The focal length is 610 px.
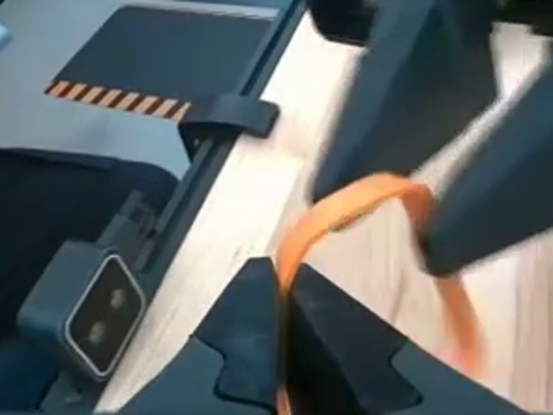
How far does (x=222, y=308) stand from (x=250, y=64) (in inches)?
13.54

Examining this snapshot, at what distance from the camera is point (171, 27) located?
6.157 ft

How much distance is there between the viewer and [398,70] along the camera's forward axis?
12.6cm

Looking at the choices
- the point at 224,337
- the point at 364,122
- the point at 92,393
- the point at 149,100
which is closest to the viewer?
the point at 224,337

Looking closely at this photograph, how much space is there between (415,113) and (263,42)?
1.013 ft

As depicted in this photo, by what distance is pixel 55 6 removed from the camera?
2.076m

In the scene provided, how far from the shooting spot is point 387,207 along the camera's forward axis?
1.054ft

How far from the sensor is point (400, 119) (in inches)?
5.12

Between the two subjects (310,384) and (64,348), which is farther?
(64,348)

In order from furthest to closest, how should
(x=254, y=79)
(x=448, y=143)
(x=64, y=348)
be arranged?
1. (x=254, y=79)
2. (x=64, y=348)
3. (x=448, y=143)

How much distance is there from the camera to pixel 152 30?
187.4cm

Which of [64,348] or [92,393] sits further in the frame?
[92,393]

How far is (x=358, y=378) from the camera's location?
6.8cm

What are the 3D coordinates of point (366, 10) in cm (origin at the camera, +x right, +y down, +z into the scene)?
(2.9, -6.4, 19.7)

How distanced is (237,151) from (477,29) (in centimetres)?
22.4

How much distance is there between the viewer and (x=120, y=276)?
0.871 ft

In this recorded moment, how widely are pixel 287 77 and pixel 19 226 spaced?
0.344 m

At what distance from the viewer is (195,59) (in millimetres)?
1750

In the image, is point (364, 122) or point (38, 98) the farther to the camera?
point (38, 98)

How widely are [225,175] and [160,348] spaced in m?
0.109

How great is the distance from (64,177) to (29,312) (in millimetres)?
408

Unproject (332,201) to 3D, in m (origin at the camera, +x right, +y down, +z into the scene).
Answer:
(0.010, -0.001, 0.110)

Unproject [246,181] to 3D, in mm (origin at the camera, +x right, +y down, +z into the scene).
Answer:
(-18, -15, 344)
